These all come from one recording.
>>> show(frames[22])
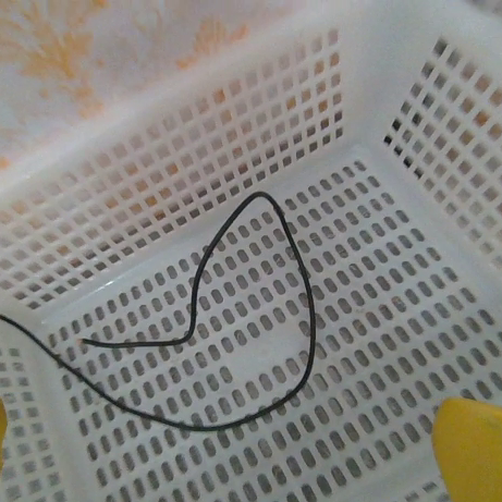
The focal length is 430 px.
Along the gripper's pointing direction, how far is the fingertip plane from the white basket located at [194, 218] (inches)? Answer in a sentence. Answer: The forward distance from the fingertips along the approach axis to the white basket located at [194, 218] is 8.2 inches.
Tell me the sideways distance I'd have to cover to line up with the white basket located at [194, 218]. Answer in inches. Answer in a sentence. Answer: Measured sideways from the fingers, the position of the white basket located at [194, 218] is 0.7 inches left.
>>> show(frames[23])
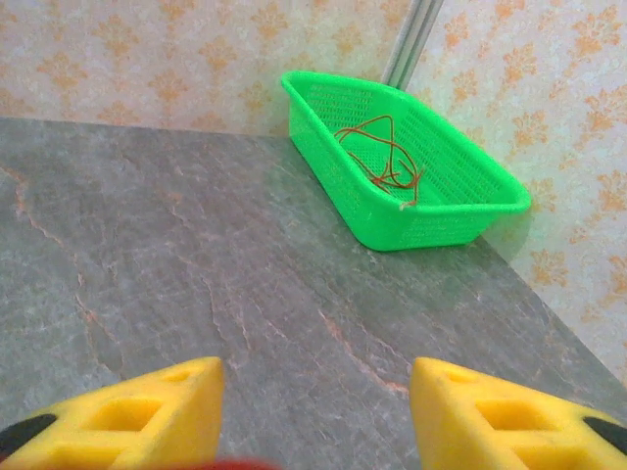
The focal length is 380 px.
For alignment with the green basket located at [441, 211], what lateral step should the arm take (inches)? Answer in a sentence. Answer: The side-to-side move that centers the gripper on the green basket located at [441, 211] is 5.1 inches right.
